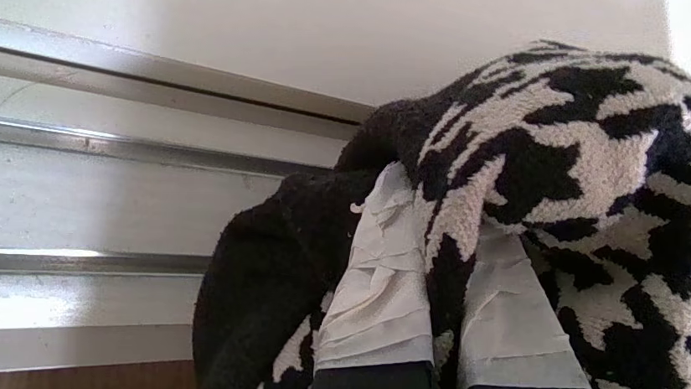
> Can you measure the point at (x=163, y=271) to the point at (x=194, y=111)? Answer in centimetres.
6.3
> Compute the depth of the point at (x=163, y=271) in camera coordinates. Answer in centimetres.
20.2
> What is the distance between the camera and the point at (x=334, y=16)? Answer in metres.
0.257
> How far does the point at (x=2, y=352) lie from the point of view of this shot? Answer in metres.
0.186
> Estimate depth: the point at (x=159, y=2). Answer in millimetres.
212
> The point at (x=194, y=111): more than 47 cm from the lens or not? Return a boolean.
false
